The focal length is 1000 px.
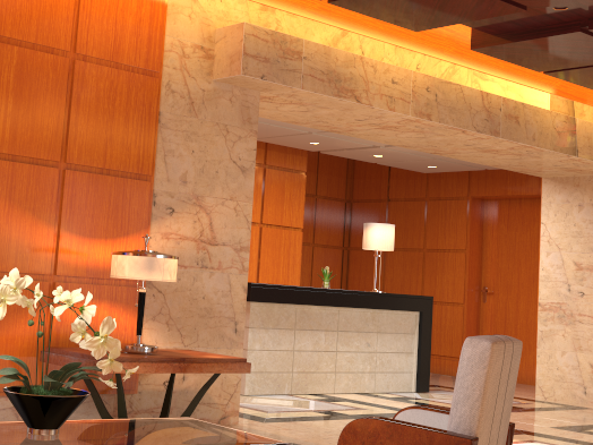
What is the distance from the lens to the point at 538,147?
1056cm

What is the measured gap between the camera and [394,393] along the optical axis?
11.9 m

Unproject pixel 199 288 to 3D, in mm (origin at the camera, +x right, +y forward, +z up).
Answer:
(-766, 7923, -517)

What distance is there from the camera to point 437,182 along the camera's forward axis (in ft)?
51.9

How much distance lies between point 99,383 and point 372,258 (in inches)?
386

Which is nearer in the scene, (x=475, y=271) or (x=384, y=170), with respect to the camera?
(x=475, y=271)

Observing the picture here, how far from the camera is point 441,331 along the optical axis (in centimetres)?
1550

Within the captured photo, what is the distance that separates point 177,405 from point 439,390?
575 centimetres

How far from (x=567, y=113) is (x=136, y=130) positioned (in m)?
5.99

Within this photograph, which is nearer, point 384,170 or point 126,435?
point 126,435

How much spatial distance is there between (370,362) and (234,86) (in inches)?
181

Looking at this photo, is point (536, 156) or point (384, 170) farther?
point (384, 170)

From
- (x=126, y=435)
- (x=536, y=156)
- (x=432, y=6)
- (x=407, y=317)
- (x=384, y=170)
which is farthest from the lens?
(x=384, y=170)

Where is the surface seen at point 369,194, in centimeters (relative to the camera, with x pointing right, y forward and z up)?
(120, 1681, 48)

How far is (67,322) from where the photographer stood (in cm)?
704

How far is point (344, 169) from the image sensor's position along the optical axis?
1707cm

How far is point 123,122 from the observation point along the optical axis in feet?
24.2

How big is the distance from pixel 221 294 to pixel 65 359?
185 centimetres

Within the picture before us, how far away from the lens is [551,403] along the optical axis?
12130 millimetres

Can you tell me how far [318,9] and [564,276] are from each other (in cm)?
547

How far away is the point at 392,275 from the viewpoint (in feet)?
53.5

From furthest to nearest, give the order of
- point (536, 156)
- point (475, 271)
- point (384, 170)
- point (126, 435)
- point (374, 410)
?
point (384, 170) > point (475, 271) > point (536, 156) > point (374, 410) > point (126, 435)

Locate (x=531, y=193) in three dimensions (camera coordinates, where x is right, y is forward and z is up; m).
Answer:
(3.33, 14.58, 0.43)
